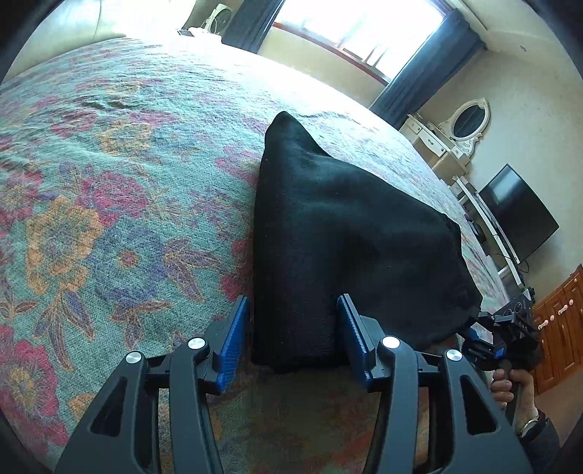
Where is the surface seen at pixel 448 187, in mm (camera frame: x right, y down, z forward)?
(1607, -566, 1825)

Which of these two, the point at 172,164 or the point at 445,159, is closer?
the point at 172,164

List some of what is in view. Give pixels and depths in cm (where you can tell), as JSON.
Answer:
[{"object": "oval mirror", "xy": [470, 120]}, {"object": "folded black knit pants", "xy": [328, 233], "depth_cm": 14.8}, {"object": "bright window", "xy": [357, 28]}, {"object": "dark flat screen", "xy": [517, 215]}]

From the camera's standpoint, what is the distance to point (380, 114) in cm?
252.5

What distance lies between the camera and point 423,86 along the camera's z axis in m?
2.082

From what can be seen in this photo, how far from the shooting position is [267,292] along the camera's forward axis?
0.117m

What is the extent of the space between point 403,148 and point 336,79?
2205 mm

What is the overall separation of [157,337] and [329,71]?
126.75 inches

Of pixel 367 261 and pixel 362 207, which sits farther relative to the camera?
pixel 362 207

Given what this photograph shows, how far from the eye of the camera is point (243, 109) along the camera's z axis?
12.64 inches

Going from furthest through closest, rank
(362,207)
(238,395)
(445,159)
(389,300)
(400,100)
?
1. (400,100)
2. (445,159)
3. (362,207)
4. (389,300)
5. (238,395)

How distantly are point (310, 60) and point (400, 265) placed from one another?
308.6 centimetres

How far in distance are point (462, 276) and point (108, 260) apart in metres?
0.351

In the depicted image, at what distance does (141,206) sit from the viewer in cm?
13.7

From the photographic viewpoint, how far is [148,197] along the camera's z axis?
0.471 feet

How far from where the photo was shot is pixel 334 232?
0.500 ft

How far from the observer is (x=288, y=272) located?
0.121 m

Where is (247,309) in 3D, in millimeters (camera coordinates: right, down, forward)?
(-23, 35, 112)
